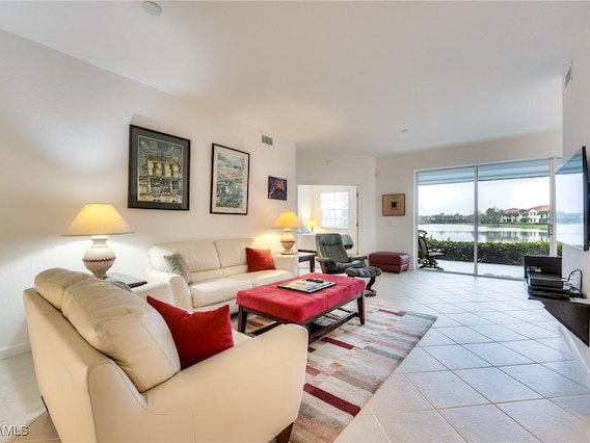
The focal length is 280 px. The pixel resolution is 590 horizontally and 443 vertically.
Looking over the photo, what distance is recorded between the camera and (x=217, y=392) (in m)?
1.04

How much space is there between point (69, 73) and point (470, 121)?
5130 mm

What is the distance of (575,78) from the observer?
7.97ft

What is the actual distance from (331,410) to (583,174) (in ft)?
7.25

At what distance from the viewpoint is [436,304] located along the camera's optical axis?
12.5 ft

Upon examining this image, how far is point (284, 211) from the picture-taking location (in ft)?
17.1

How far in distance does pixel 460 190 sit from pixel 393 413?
549cm

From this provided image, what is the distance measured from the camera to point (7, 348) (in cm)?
226

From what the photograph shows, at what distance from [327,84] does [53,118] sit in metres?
2.71

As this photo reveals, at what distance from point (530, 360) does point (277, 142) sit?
4.34 meters

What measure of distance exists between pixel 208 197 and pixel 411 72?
2.84 metres

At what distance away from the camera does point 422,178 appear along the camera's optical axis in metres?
6.48

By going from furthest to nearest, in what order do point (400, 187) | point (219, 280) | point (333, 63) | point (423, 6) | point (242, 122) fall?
point (400, 187)
point (242, 122)
point (219, 280)
point (333, 63)
point (423, 6)

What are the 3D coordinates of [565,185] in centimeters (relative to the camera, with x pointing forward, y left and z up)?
(243, -230, 30)

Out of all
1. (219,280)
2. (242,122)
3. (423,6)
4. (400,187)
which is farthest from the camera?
(400,187)

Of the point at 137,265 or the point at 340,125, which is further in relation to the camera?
the point at 340,125

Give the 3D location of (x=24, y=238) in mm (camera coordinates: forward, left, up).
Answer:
(2338, 2319, -147)

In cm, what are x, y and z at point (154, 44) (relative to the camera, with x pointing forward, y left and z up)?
(241, 123, 155)

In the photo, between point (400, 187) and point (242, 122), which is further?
point (400, 187)

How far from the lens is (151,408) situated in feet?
2.91

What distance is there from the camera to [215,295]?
9.42 ft

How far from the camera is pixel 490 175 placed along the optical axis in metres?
5.62

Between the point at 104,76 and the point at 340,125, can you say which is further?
the point at 340,125
